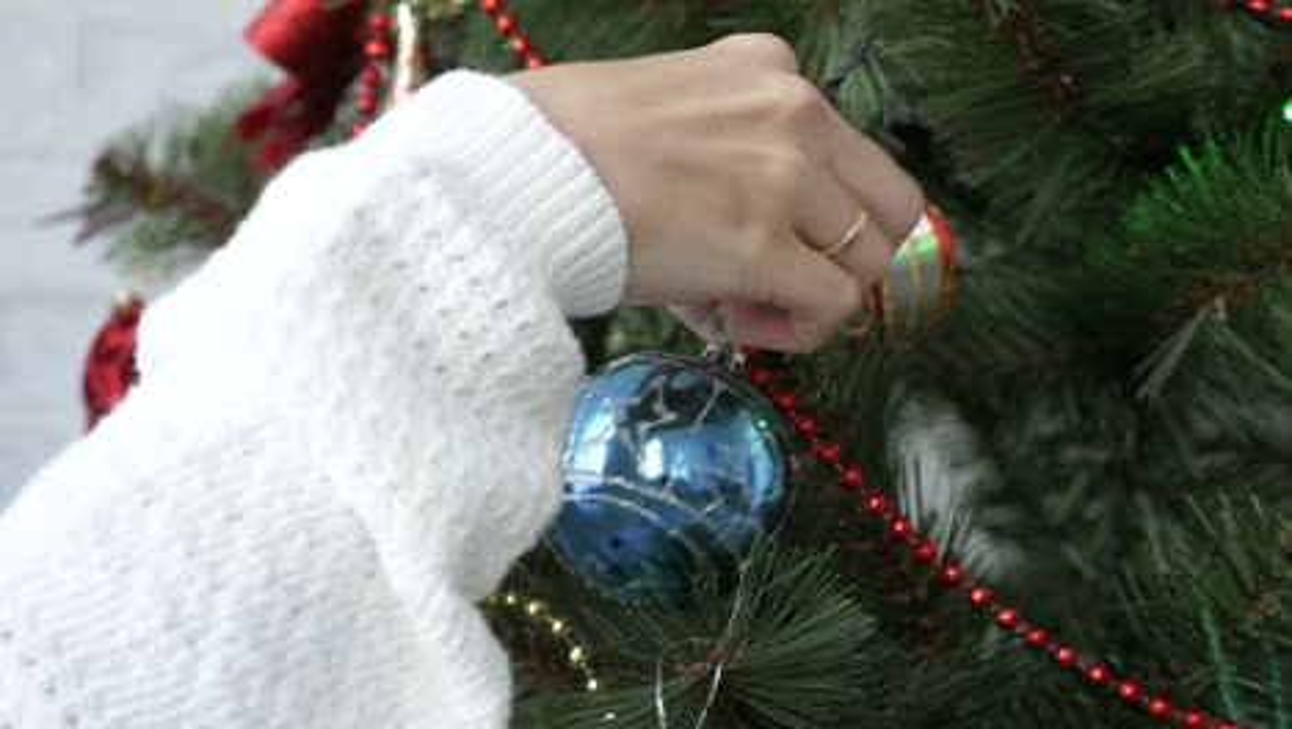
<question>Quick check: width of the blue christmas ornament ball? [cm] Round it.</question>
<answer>8</answer>
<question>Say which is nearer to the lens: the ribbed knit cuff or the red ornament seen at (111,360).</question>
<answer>ribbed knit cuff</answer>
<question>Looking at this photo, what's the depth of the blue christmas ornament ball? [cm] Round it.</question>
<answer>76</answer>
